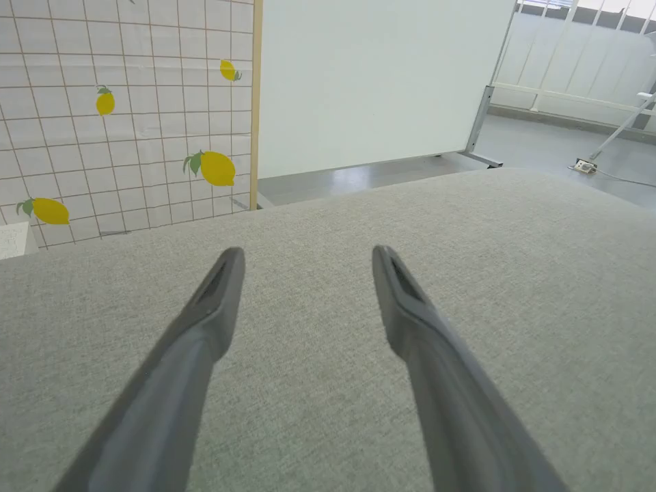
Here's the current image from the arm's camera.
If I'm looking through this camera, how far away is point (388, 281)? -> Point (388, 281) sits about 9.9 centimeters away.
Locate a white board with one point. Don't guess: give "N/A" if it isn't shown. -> (378, 82)
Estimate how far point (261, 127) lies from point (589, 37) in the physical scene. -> About 324.0 centimeters, straight-line.
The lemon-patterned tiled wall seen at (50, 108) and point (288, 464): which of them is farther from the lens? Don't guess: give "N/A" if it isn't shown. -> Looks like the lemon-patterned tiled wall seen at (50, 108).
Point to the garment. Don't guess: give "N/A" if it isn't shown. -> N/A
